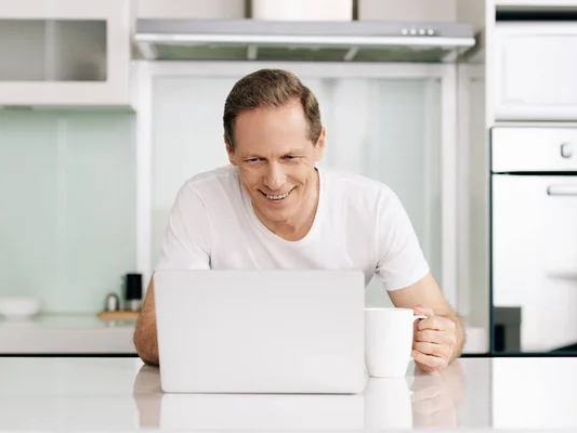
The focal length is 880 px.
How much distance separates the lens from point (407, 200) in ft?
10.4

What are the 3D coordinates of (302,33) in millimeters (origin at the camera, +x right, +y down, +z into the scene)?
(42, -550, 2640)

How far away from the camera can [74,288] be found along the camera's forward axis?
3110 millimetres

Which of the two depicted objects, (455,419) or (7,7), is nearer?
(455,419)

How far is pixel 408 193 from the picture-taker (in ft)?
10.4

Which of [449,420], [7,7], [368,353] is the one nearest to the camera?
[449,420]

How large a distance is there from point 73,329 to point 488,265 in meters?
1.26

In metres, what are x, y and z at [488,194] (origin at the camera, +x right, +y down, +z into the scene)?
(0.61, -0.07, 2.69)

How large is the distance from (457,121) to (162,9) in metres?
1.10

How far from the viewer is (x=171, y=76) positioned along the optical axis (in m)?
3.09

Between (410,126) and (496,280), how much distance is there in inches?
29.2

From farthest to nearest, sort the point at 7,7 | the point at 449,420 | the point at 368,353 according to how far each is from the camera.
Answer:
the point at 7,7 → the point at 368,353 → the point at 449,420

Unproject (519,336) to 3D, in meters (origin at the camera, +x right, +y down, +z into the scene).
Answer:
(0.70, 0.36, 2.66)

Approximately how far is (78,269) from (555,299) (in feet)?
5.30

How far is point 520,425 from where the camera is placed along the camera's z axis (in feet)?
3.49

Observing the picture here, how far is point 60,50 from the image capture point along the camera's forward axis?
2795 mm

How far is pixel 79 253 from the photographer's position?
10.2 feet

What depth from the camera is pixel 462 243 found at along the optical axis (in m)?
3.10

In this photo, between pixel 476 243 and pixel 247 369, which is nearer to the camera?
pixel 247 369

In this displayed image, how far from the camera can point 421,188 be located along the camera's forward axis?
316 cm

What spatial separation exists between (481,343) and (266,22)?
1162 mm

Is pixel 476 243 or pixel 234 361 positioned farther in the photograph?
pixel 476 243

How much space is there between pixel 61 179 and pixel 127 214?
0.27 meters
